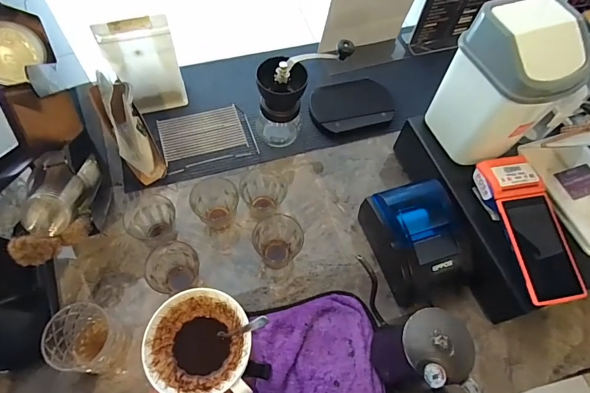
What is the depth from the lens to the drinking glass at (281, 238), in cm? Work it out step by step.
Edge pixels: (259, 221), (287, 265)
True size across the view ≈ 8.6 cm
Apparent size = sqrt((287 - 259)^2 + (265 - 221)^2) = 52 px
Focal length ≈ 380 px
Distance from the camera = focal length * true size / apparent size = 380 * 8.6 / 52 = 62.8 cm
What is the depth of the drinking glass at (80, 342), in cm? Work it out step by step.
Edge pixels: (41, 338), (130, 338)
True size across the view ≈ 12.4 cm
Apparent size = 130 - 41 = 89 px
Distance from the camera = focal length * true size / apparent size = 380 * 12.4 / 89 = 52.9 cm
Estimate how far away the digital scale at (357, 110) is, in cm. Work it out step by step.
Edge pixels: (310, 114), (392, 98)
True size across the view ≈ 17.8 cm
Apparent size = sqrt((392 - 310)^2 + (114 - 98)^2) = 84 px
Distance from the camera = focal length * true size / apparent size = 380 * 17.8 / 84 = 80.5 cm
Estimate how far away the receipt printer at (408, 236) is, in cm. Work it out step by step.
Edge pixels: (374, 193), (425, 301)
True size across the view ≈ 19.5 cm
Apparent size = sqrt((425 - 374)^2 + (301 - 193)^2) = 119 px
Distance from the camera = focal length * true size / apparent size = 380 * 19.5 / 119 = 62.3 cm
